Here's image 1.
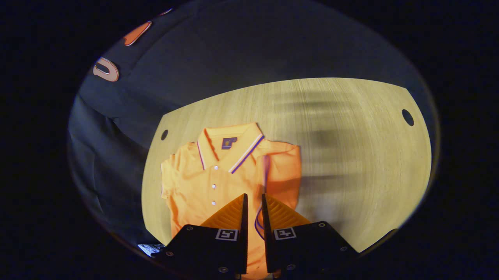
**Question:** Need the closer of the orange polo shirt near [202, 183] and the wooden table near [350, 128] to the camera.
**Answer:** The wooden table is closest.

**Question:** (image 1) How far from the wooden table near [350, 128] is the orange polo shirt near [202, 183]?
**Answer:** 0.341 metres or so.

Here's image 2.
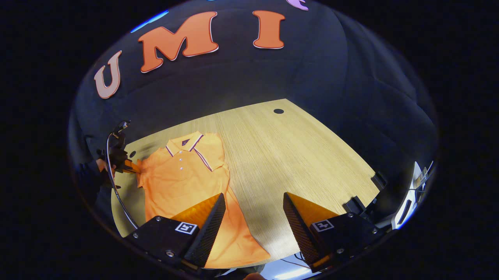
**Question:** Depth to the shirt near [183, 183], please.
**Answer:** Somewhere near 0.328 metres.

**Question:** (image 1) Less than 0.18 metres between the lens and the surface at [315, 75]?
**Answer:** no

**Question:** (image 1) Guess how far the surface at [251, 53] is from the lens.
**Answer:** About 0.198 metres.

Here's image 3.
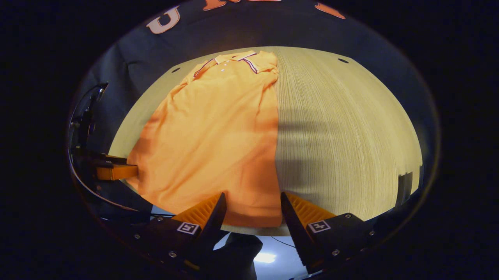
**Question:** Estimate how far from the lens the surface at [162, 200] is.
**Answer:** The depth is 0.140 metres.

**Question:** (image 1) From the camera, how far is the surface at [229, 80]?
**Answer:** It's 0.301 metres away.

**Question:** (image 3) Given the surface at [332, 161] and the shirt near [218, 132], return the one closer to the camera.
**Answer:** Closer: the surface at [332, 161]

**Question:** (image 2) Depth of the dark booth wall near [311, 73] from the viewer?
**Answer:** Somewhere near 0.561 metres.

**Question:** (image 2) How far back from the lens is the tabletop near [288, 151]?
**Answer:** Approximately 0.407 metres.

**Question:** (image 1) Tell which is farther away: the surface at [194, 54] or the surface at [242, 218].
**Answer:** The surface at [194, 54] is the more distant one.

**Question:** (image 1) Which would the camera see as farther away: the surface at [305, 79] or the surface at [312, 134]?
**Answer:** The surface at [305, 79] is farther.

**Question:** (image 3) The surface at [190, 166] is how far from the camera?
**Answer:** It's roughly 0.164 metres from the lens.

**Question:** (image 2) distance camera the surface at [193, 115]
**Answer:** Close to 0.605 metres.

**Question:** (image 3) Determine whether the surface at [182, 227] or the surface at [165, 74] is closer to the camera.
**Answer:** The surface at [182, 227] sits closer.

